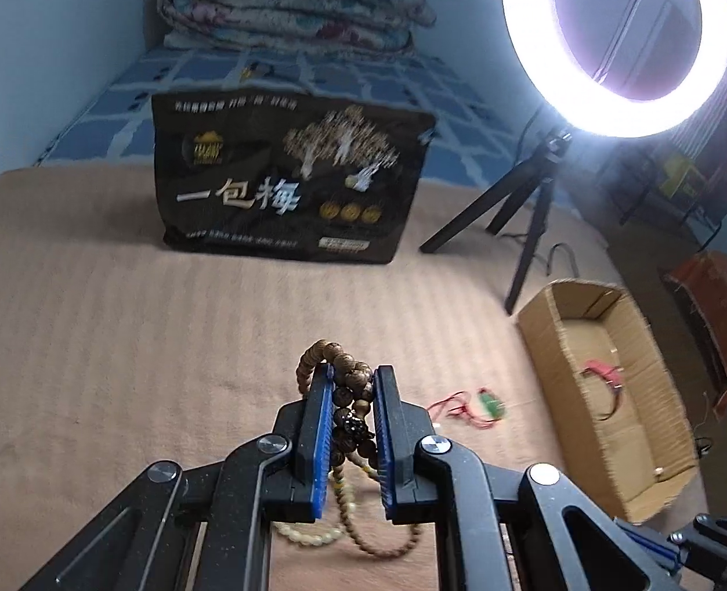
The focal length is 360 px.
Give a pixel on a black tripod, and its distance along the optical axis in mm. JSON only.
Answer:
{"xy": [538, 215], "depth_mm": 329}

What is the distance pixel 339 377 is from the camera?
11.5 cm

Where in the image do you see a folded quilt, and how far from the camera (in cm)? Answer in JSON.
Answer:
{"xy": [292, 6], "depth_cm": 67.5}

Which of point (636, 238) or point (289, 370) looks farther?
point (636, 238)

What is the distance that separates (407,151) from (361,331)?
0.538ft

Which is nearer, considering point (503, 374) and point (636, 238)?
point (503, 374)

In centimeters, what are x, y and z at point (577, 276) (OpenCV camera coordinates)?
(32.1, -2.7, 46.7)

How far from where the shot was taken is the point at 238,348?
0.888ft

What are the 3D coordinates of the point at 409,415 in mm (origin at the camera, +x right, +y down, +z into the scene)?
(13, 33, 94)

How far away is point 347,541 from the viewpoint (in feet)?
0.667

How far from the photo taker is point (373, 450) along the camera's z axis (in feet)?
0.351

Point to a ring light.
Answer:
(617, 23)

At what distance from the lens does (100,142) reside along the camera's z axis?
0.396 m

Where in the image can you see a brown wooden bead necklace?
(344,377)

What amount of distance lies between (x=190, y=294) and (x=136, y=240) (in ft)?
0.303

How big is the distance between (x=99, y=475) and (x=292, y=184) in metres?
0.282

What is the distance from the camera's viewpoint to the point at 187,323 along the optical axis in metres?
0.269

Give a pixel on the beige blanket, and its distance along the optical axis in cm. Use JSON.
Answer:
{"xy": [89, 354], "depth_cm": 22.2}

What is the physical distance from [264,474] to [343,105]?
10.29 inches

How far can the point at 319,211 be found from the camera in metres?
0.316

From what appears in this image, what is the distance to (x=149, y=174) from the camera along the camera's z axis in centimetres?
35.6

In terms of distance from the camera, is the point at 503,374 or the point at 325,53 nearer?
the point at 503,374
